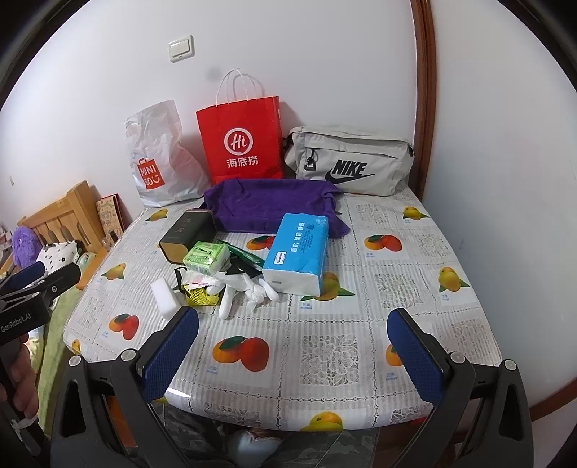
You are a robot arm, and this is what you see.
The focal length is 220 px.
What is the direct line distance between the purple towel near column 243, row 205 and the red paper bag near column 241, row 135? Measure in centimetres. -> Straight line: 20.6cm.
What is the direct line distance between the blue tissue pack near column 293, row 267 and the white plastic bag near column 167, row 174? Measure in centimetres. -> Straight line: 48.5cm.
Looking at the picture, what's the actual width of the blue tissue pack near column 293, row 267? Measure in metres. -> Best guess: 0.089m.
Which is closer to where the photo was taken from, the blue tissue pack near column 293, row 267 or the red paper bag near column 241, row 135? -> That would be the blue tissue pack.
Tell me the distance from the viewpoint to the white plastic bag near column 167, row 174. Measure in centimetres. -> Estimated at 54.5cm.
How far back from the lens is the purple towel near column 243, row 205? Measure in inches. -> Approximately 23.0in.
